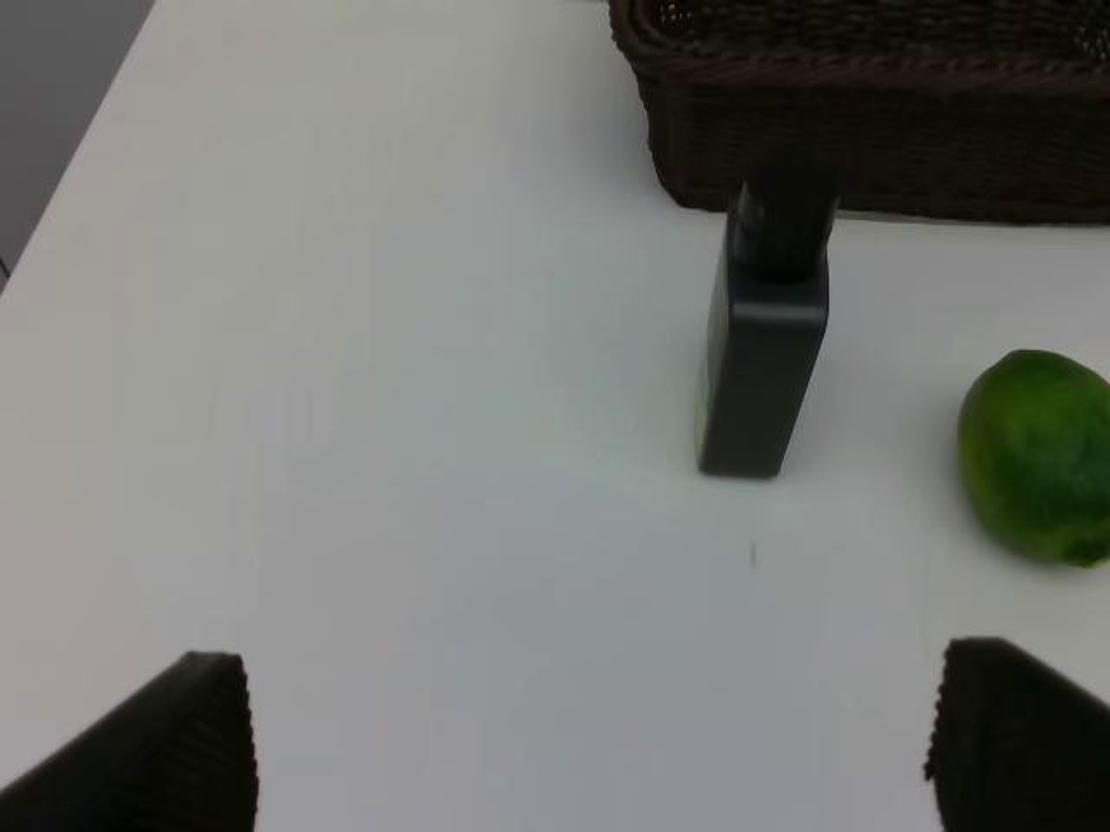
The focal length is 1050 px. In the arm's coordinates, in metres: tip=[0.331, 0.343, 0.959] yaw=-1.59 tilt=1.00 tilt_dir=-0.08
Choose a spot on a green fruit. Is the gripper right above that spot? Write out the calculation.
Green fruit: at (1039, 455)
Where the gripper would land: below the picture
Error right in the picture ≈ 0.187 m
Error up in the picture ≈ 0.159 m
Picture right, in the arm's axes = (cos(yaw), sin(yaw)) = (cos(-1.59), sin(-1.59)) = (-0.019, -1.000)
Picture up, in the arm's axes = (-sin(yaw), cos(yaw)) = (1.000, -0.019)
Move = error right * picture right + error up * picture up = 0.187 * (-0.019, -1.000) + 0.159 * (1.000, -0.019) = (0.155, -0.190) m
Target = tip + move = (0.331, 0.343) + (0.155, -0.190) = (0.486, 0.153) m
Length of the move = sqrt(0.155^2 + (-0.190)^2) = 0.245 m
Lined up (within 0.02 m)? 0.245 >= 0.02, so no
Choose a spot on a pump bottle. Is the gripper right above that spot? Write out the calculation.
Pump bottle: at (763, 345)
Where the gripper would land: below the picture
Error right in the picture ≈ 0.081 m
Error up in the picture ≈ 0.177 m
Picture right, in the arm's axes = (cos(yaw), sin(yaw)) = (cos(-1.59), sin(-1.59)) = (-0.019, -1.000)
Picture up, in the arm's axes = (-sin(yaw), cos(yaw)) = (1.000, -0.019)
Move = error right * picture right + error up * picture up = 0.081 * (-0.019, -1.000) + 0.177 * (1.000, -0.019) = (0.175, -0.084) m
Target = tip + move = (0.331, 0.343) + (0.175, -0.084) = (0.506, 0.259) m
Length of the move = sqrt(0.175^2 + (-0.084)^2) = 0.194 m
Lined up (within 0.02 m)? 0.194 >= 0.02, so no
